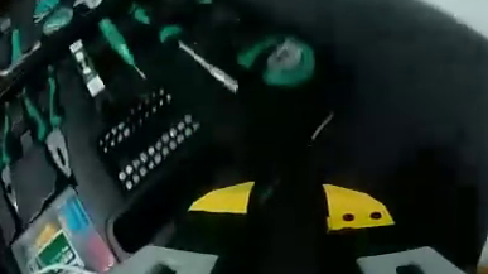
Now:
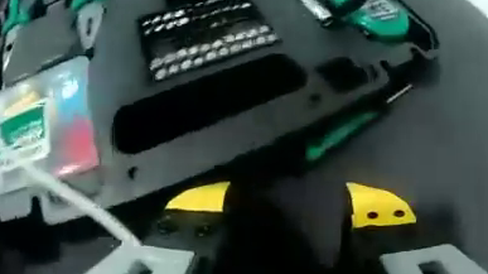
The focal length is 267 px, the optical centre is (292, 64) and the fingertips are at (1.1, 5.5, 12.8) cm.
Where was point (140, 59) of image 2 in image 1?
[108, 177]
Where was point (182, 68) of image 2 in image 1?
[141, 176]
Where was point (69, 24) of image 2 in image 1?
[45, 157]
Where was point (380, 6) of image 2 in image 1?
[284, 55]
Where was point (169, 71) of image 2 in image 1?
[133, 181]
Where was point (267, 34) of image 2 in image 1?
[192, 124]
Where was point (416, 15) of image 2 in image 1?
[322, 46]
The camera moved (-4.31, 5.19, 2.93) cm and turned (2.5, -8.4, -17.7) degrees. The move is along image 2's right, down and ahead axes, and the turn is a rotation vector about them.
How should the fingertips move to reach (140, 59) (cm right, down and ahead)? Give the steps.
Match in image 1: (108, 177)
Lens distortion: too large to triangulate
Depth by eye ≈ 13.7 cm
Right of the camera ≈ -8.8 cm
Down from the camera ≈ -0.2 cm
From the fingertips = (right, down, depth) - fingertips = (-8.8, -0.2, 13.7) - (1.1, 5.5, 12.8) = (-9.9, -5.7, 0.9) cm
Is that point where the fingertips would close? no
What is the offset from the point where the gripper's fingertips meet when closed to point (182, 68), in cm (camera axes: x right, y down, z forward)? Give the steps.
Match in image 1: (141, 176)
Lens distortion: too large to triangulate
Depth by eye ≈ 13.9 cm
Right of the camera ≈ -6.1 cm
Down from the camera ≈ 0.3 cm
From the fingertips = (right, down, depth) - fingertips = (-6.1, 0.3, 13.9) - (1.1, 5.5, 12.8) = (-7.2, -5.2, 1.1) cm
Is that point where the fingertips would close? no
